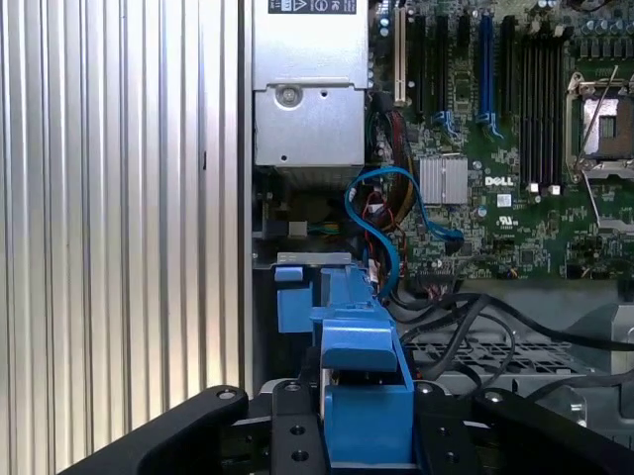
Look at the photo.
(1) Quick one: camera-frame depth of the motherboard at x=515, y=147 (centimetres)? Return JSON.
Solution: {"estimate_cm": 36.4}
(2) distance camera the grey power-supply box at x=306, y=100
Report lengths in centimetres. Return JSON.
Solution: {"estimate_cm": 22.3}
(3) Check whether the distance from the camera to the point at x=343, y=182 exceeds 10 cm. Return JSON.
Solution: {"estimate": true}
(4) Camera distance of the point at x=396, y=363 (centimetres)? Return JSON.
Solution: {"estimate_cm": 11.4}
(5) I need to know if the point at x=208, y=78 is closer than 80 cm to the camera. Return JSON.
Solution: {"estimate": true}
